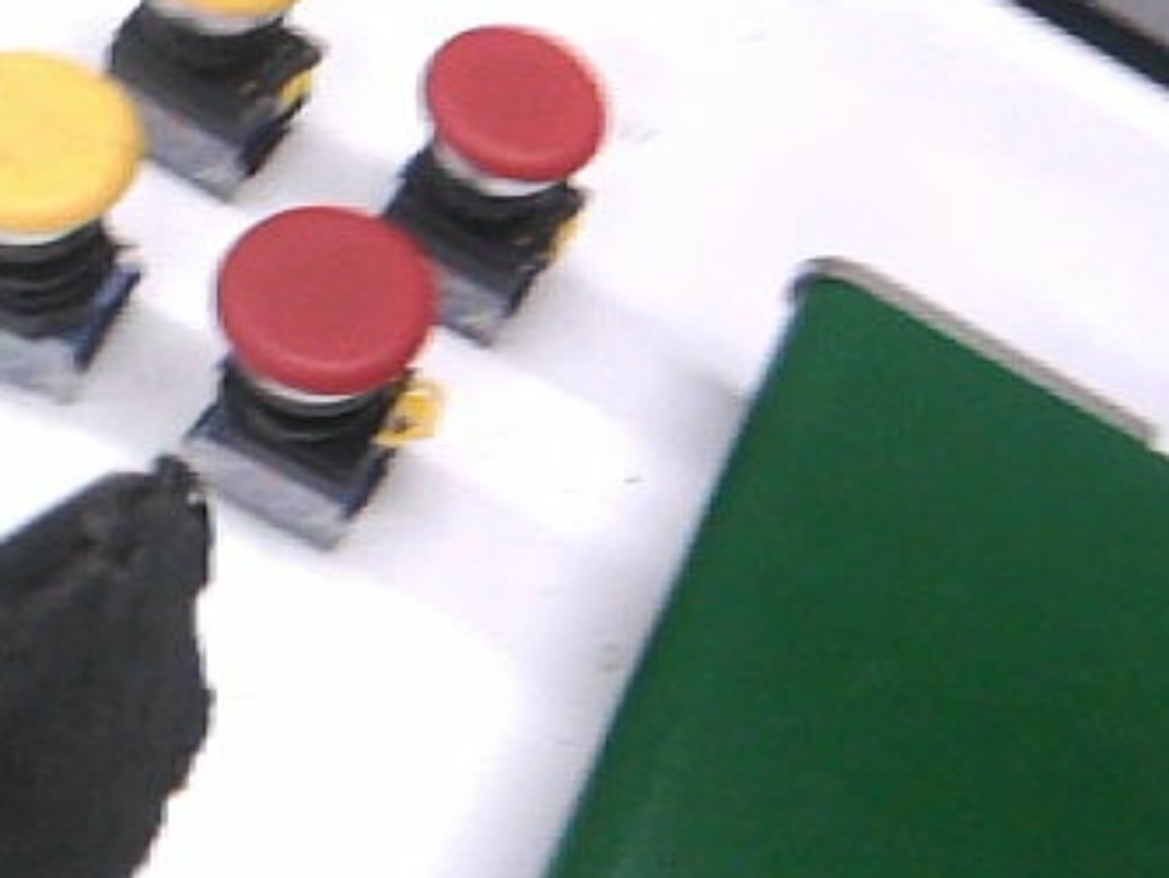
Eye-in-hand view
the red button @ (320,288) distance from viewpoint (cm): 30.3
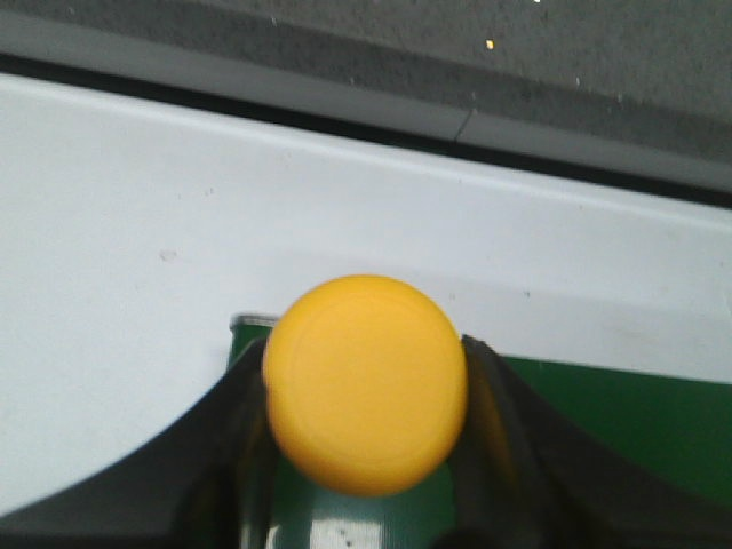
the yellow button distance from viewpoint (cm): 10.2
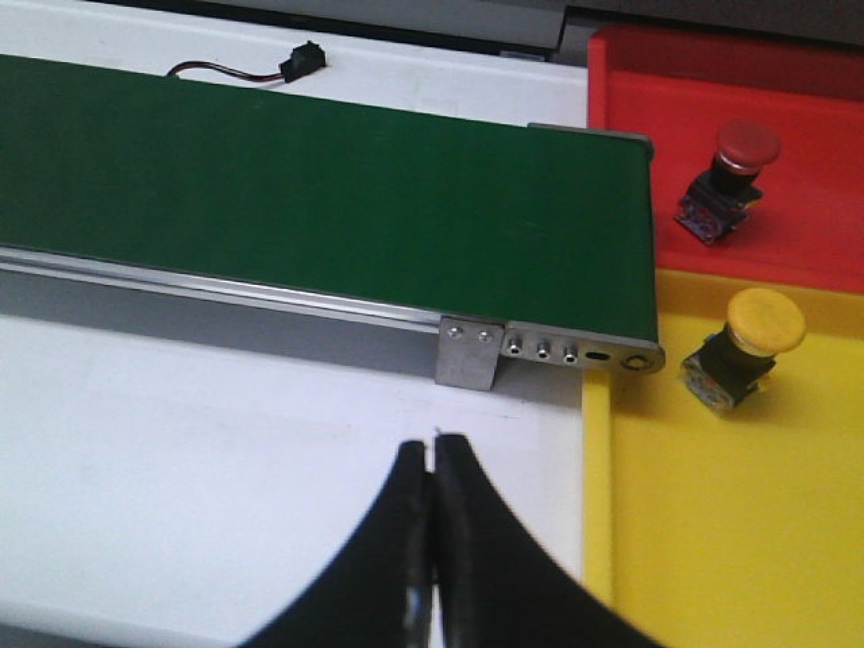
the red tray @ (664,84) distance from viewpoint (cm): 55.7
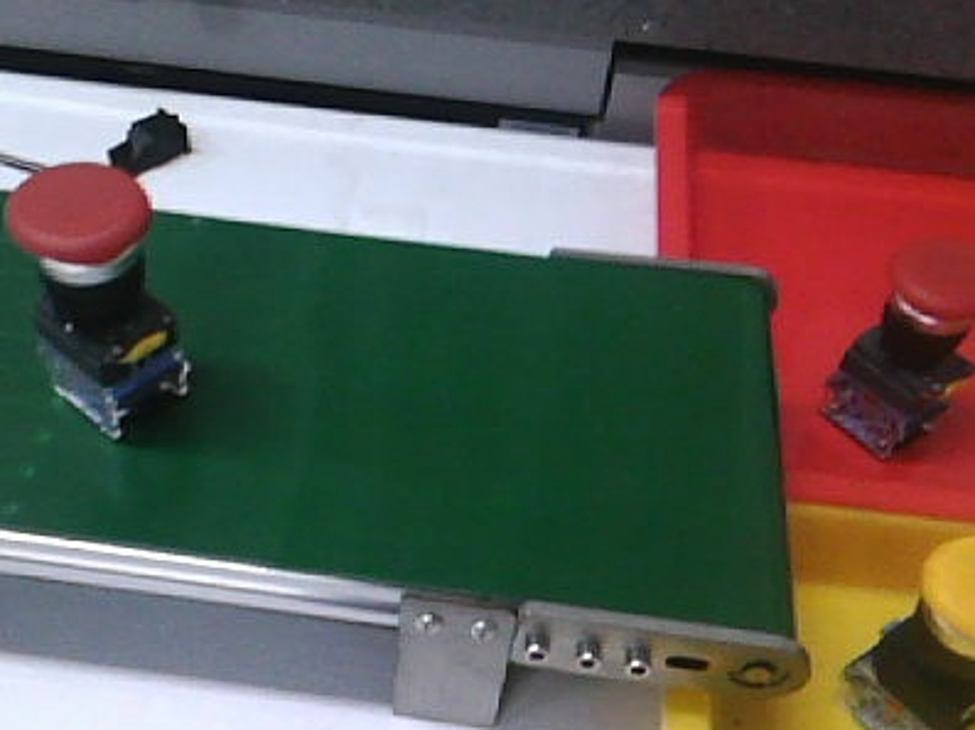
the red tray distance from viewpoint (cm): 56.3
